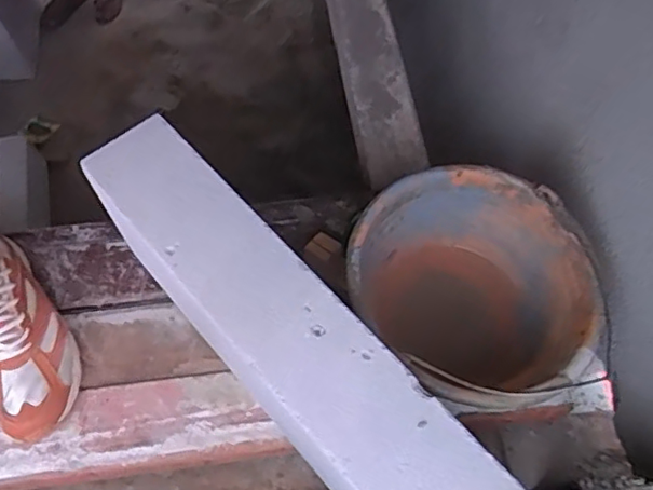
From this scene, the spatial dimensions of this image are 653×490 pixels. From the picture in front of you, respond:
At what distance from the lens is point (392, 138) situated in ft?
3.017

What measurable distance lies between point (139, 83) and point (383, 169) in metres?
1.676

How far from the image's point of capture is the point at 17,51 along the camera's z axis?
2231 mm

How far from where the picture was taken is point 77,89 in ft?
7.613

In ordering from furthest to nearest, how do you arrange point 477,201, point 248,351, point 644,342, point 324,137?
point 324,137 > point 477,201 > point 644,342 > point 248,351

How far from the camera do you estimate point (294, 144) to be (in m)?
2.097

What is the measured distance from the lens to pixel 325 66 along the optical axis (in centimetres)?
232.5

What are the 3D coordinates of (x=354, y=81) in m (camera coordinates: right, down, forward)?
(0.045, -0.263, 0.980)

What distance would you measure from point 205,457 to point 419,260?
35.1 cm

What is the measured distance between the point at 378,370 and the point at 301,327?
0.250ft

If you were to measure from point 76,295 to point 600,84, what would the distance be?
2.175 ft

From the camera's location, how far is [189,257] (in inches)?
22.39

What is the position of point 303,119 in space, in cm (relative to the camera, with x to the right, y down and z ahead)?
(-8.0, -44.0, 212.5)

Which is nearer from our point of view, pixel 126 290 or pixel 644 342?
pixel 644 342

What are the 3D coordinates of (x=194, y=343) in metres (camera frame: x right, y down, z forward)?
(-0.161, 0.120, 0.736)

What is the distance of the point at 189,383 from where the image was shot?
2.334 feet

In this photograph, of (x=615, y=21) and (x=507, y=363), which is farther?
(x=507, y=363)

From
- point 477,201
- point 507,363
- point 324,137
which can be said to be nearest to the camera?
point 477,201

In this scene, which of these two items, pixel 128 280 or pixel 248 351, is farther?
pixel 128 280

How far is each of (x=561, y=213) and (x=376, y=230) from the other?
0.190 metres

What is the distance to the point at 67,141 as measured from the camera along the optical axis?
2251 mm

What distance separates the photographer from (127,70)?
7.603ft

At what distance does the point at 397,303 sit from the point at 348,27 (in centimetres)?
50.0
